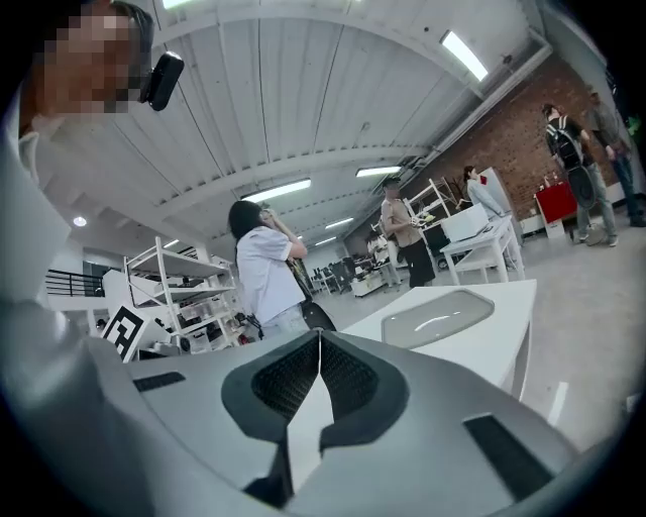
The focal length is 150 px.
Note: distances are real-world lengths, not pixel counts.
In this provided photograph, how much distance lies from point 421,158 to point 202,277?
574.3 centimetres

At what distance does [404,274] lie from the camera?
4.182m

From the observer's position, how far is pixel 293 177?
105.04 inches

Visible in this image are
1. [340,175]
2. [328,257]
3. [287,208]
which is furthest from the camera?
[328,257]

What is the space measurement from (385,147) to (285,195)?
234.4 centimetres

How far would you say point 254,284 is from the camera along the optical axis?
2.454 feet

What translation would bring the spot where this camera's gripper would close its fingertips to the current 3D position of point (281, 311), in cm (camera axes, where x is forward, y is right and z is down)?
(62.3, -19.7, 22.2)

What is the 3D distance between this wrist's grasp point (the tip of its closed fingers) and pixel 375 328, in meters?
0.555

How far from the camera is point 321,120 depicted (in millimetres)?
1654

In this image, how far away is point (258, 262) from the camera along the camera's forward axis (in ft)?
2.497

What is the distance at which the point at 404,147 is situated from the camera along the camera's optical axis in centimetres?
274.0

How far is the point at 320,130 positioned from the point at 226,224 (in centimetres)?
280.5

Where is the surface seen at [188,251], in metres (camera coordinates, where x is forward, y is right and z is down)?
(4.664, -5.010, -0.185)

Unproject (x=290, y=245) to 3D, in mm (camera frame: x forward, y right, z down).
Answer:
(810, -170, -59)

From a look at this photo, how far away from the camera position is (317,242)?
561.6 centimetres

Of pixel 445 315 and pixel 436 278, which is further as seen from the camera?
pixel 436 278

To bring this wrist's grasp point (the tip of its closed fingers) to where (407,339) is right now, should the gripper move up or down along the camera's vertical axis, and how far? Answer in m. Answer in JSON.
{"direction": "down", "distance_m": 0.195}

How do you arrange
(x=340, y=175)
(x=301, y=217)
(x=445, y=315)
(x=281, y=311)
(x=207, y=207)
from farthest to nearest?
(x=301, y=217) → (x=340, y=175) → (x=207, y=207) → (x=281, y=311) → (x=445, y=315)

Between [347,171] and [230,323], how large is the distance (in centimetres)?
396.6

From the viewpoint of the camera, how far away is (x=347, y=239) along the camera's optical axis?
6.138 meters

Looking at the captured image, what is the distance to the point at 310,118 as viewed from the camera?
1572 mm

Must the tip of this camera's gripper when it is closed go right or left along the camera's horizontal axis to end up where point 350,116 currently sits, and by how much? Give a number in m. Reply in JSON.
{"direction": "right", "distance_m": 0.420}

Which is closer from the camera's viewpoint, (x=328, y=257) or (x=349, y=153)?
(x=349, y=153)

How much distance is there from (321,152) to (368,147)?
1.005 meters

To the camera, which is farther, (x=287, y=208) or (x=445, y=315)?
(x=287, y=208)

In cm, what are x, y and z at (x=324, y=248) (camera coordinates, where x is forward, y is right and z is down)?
(586.7, 10.5, -30.7)

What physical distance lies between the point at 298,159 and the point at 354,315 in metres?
3.018
